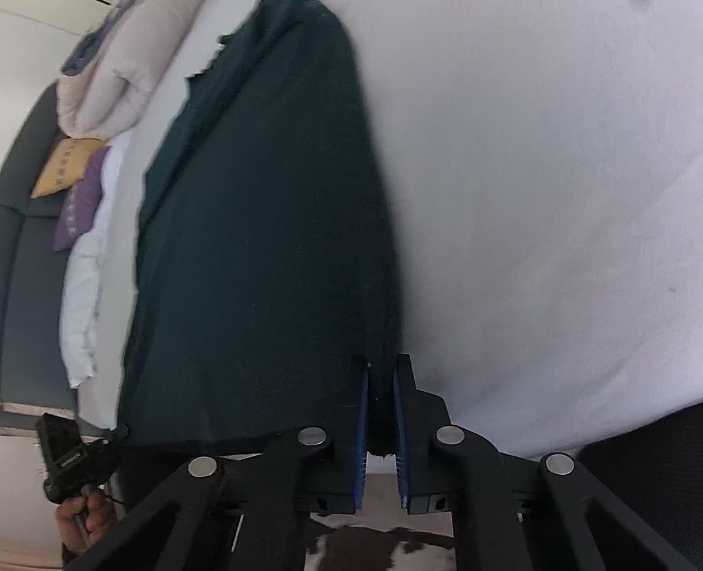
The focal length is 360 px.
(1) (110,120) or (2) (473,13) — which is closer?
(2) (473,13)

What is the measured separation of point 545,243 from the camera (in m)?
0.115

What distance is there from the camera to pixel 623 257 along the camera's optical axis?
0.095 metres

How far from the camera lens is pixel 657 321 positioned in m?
0.084

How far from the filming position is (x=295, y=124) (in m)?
0.226

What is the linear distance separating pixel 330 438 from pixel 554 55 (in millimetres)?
179

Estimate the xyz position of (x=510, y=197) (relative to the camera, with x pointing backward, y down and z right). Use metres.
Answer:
(-0.128, -0.035, 0.063)

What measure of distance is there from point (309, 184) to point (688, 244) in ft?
0.632

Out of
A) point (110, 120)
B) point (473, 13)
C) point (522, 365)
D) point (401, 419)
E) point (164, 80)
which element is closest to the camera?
point (401, 419)

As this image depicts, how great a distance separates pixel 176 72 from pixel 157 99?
0.154 meters

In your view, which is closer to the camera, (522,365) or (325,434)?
(325,434)

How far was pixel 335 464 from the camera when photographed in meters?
0.074

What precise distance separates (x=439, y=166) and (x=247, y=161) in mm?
172

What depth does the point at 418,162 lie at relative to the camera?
16.1 cm

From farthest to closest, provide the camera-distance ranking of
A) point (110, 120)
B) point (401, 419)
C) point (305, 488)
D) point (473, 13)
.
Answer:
point (110, 120)
point (473, 13)
point (401, 419)
point (305, 488)

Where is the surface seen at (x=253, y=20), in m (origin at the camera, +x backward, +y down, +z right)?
(-0.343, -0.335, -0.135)

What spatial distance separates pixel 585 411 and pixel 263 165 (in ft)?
0.810

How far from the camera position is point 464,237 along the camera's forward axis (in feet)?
0.455

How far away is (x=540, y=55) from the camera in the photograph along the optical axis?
0.402 feet

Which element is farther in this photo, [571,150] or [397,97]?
[397,97]

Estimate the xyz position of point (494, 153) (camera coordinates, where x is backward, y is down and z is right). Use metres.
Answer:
(-0.135, -0.057, 0.060)

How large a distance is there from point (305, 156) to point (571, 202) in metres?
0.159

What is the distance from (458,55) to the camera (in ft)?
0.504
